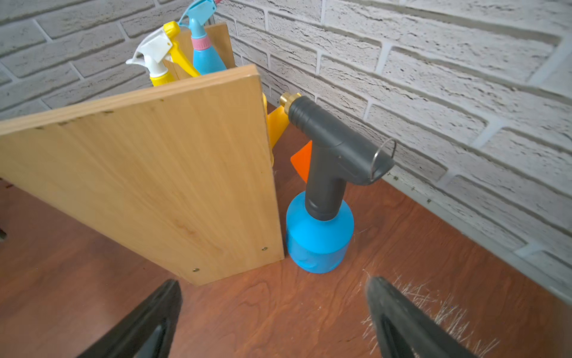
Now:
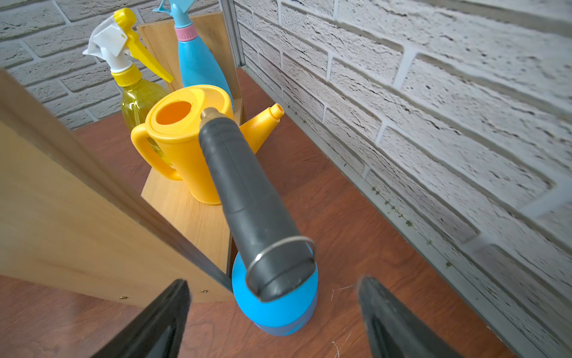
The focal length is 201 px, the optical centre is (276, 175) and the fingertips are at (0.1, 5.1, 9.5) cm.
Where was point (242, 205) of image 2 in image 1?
[340, 141]
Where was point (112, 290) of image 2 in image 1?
[192, 259]
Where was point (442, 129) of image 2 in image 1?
[414, 99]
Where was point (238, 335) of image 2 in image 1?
[290, 283]
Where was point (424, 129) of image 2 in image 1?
[401, 101]
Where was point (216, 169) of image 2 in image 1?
[314, 128]
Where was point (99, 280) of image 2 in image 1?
[194, 246]
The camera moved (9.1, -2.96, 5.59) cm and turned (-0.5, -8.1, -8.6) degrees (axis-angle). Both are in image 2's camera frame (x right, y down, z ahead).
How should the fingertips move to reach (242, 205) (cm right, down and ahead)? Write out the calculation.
Match in image 1: (340, 141)
Lens distortion: small
With the camera's turn undone = (340, 141) rotated by (0.5, 8.1, 8.6) degrees = (378, 150)
Parallax in x = 378 - 242 = 136 px
Pixels from centre = 378 - 276 = 102 px
Depth = (focal length * move right - pixels from centre * move ahead) / parallax = (201 * 9.1 - 102 * 5.59) / 136 = (1829.1 - 570.18) / 136 = 1258.92 / 136 = 9.3 cm
Right of the camera = (x - centre x) * depth / focal length = (242 - 276) * 9.3 / 201 = -1.6 cm
Down from the camera = (y - centre y) * depth / focal length = (205 - 175) * 9.3 / 201 = 1.4 cm
From the fingertips = (right, down, depth) - fingertips = (-1.6, 1.4, 9.3) - (0.1, 5.1, 9.5) = (-1.7, -3.7, -0.2) cm
Is that point where the fingertips would close? no
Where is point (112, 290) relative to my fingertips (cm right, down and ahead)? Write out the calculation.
Match in image 1: (192, 259)
Lens distortion: small
With the camera's turn undone = (192, 259) rotated by (0.5, 8.1, 8.6) degrees = (213, 242)
Parallax in x = 213 - 112 = 101 px
Pixels from centre = 213 - 276 = -63 px
Depth = (focal length * move right - pixels from centre * move ahead) / parallax = (201 * 9.1 - (-63) * 5.59) / 101 = (1829.1 - (-352.17)) / 101 = 2181.27 / 101 = 21.6 cm
Right of the camera ~ -17.6 cm
Down from the camera ~ 11.5 cm
From the fingertips = (right, down, depth) - fingertips = (-17.6, 11.5, 21.6) - (0.1, 5.1, 9.5) = (-17.7, 6.4, 12.1) cm
Is that point where the fingertips would close? no
